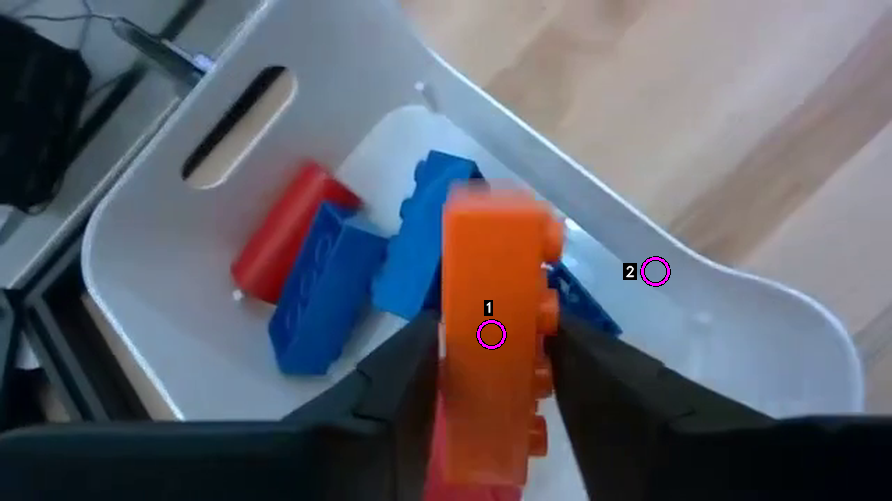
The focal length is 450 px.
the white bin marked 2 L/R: right
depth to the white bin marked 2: 17.5cm
